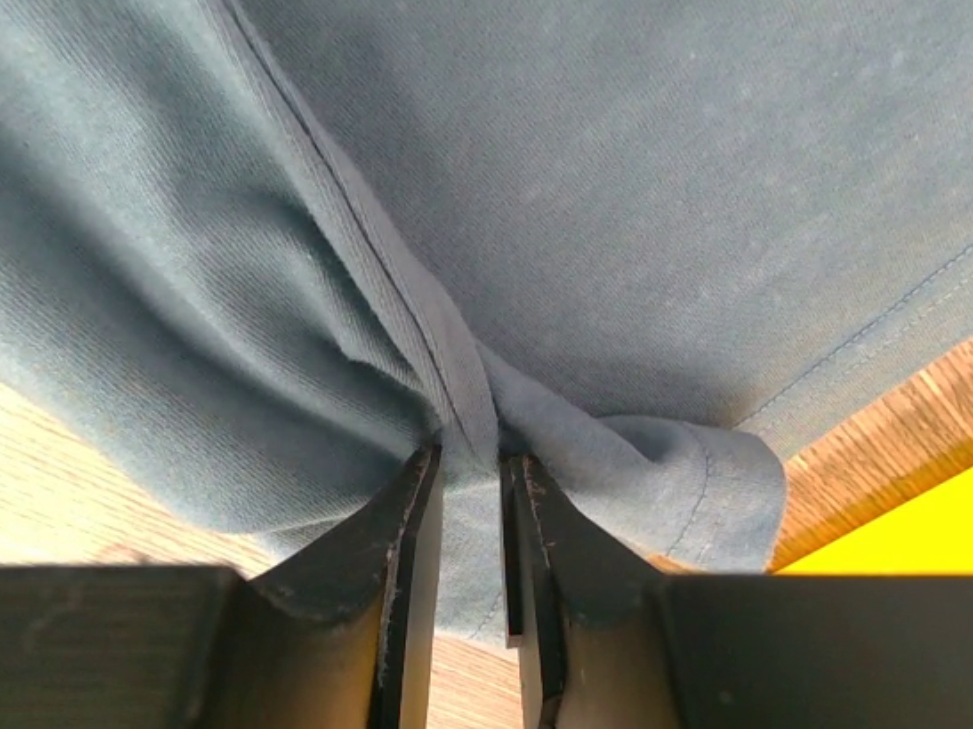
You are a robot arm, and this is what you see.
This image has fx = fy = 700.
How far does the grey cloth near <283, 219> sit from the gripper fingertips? 0.063m
